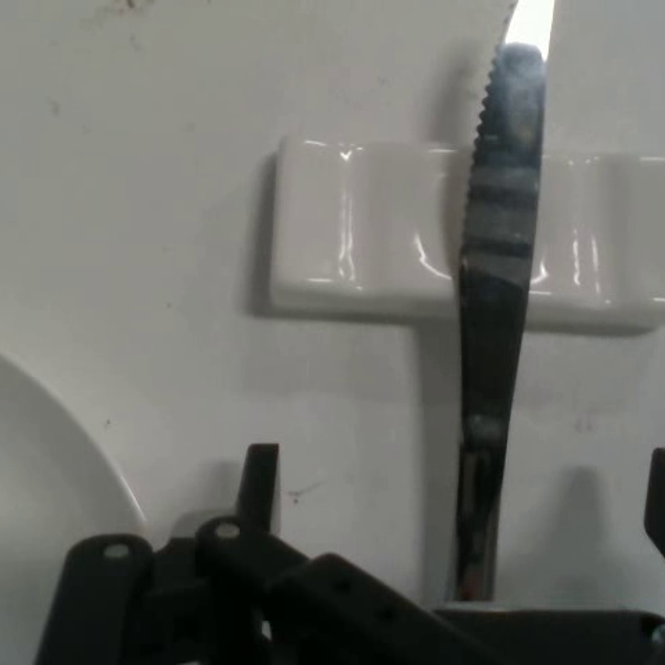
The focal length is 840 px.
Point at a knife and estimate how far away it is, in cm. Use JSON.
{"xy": [504, 176], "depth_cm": 20.5}
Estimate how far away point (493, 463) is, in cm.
20.7
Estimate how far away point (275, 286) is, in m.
0.20
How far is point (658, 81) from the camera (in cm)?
23.0
